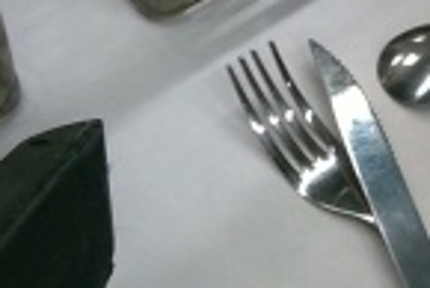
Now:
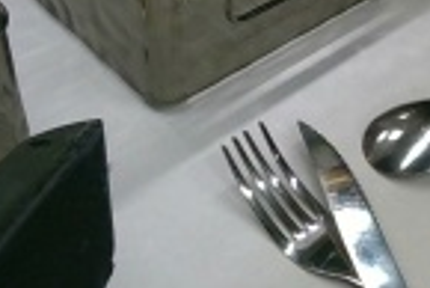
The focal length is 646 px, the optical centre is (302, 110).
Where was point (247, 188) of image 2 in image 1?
[255, 116]
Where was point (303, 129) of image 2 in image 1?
[315, 49]
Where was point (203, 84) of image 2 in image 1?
out of view
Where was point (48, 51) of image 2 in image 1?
out of view
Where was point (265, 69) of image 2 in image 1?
out of view
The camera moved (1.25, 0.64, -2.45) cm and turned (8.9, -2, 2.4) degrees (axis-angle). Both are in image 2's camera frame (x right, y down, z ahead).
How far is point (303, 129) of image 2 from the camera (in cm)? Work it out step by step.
In image 1: (315, 49)
Lens distortion: small
Corrected for the turn = (315, 49) rotated by (-8.9, 2, -2.4) degrees = (337, 149)
Parallax in x = 337 - 303 = 34 px
Pixels from centre = 337 - 302 = 35 px
Depth = (focal length × move right - pixels from centre × move ahead) / parallax = (646 × 1.25 - 35 × (-2.45)) / 34 = (807.5 - (-85.75)) / 34 = 893.25 / 34 = 26.3 cm
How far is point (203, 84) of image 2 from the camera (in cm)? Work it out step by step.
In image 1: out of view, so can't triangulate
Estimated depth ≈ 27.4 cm
